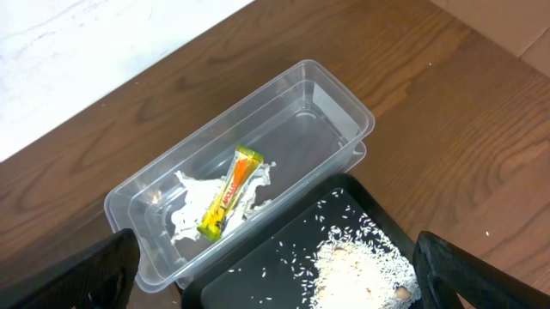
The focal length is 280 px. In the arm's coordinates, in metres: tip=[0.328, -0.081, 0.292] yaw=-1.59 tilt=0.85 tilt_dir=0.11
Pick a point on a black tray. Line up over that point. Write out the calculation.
Black tray: pixel (232, 287)
Spot straight below the gripper: (307, 270)
Error right in the image ≈ -0.100 m
Error up in the image ≈ -0.021 m
Image right, in the arm's axes = (cos(yaw), sin(yaw)) = (cos(-1.59), sin(-1.59)) = (-0.019, -1.000)
Image up, in the arm's axes = (-sin(yaw), cos(yaw)) = (1.000, -0.019)
Move = error right × image right + error up × image up = -0.100 × (-0.019, -1.000) + (-0.021) × (1.000, -0.019) = (-0.019, 0.100) m
Goal = tip + move = (0.328, -0.081) + (-0.019, 0.100) = (0.309, 0.019) m
Distance to move = √((-0.019)² + 0.100²) = 0.102 m
Lined up already (within 0.02 m)? 0.102 ≥ 0.02, so no
